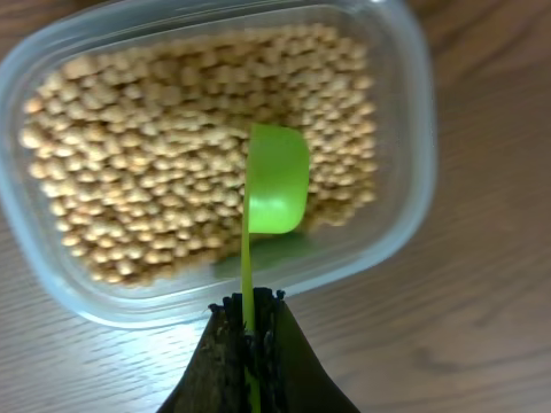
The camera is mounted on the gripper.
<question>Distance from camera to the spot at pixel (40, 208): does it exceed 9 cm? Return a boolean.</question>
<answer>True</answer>
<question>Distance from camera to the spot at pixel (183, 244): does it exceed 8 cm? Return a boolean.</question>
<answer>True</answer>
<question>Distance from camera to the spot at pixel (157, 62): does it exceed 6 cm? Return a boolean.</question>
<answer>True</answer>
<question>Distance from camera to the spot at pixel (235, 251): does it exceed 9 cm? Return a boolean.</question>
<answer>True</answer>
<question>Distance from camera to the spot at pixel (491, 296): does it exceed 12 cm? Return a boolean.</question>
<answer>True</answer>
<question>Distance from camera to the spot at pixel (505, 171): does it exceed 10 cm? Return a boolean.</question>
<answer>True</answer>
